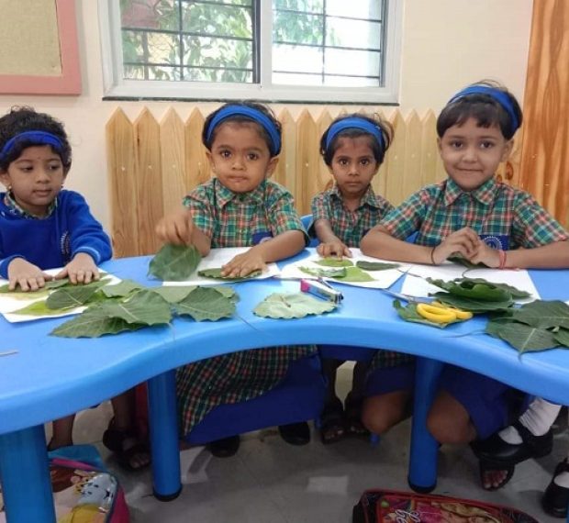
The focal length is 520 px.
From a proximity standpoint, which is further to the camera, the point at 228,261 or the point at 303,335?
the point at 228,261

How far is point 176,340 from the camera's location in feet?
2.40

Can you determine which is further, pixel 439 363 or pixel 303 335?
pixel 439 363

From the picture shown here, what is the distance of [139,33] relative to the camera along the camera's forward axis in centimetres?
217

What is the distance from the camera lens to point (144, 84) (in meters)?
2.16

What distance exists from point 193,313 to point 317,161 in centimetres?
177

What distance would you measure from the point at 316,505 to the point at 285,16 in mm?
2092

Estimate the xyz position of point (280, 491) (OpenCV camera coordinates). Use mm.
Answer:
(-11, 599, 1346)

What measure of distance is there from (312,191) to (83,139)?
1.04 meters

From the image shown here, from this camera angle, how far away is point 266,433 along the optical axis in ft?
5.27

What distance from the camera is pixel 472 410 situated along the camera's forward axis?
1.16 metres

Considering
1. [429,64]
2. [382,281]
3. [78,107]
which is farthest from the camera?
[429,64]

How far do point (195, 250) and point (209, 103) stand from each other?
4.35ft

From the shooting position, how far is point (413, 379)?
1371mm

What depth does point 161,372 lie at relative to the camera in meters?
0.72

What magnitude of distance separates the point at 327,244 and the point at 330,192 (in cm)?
50

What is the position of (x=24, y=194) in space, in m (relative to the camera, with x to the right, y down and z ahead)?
(-0.70, -0.18, 1.40)

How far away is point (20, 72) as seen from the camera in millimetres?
1876

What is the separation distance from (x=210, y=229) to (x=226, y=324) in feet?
2.21

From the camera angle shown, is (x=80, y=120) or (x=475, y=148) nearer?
(x=475, y=148)

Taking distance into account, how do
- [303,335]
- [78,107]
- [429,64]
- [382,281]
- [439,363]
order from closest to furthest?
[303,335]
[382,281]
[439,363]
[78,107]
[429,64]

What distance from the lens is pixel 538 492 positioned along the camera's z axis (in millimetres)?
1336

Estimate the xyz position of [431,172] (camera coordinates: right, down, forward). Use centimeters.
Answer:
(78, -47, 274)
